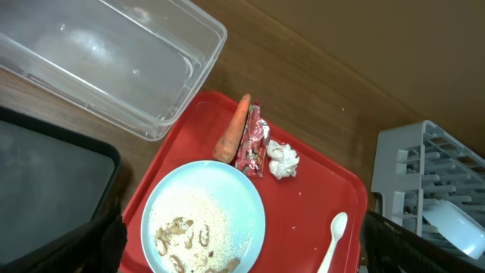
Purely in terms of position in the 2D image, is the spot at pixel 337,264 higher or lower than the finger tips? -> lower
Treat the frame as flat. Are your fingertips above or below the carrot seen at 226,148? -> below
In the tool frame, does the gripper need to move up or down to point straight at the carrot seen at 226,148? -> down
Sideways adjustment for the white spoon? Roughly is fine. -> right: 18 centimeters
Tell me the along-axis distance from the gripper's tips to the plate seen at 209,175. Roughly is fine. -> 25 centimeters
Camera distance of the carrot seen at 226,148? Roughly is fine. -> 38 centimeters
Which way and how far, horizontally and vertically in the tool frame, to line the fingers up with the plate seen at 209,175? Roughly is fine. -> left: 5 centimeters, down: 15 centimeters
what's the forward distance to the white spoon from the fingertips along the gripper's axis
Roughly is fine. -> 27 centimeters
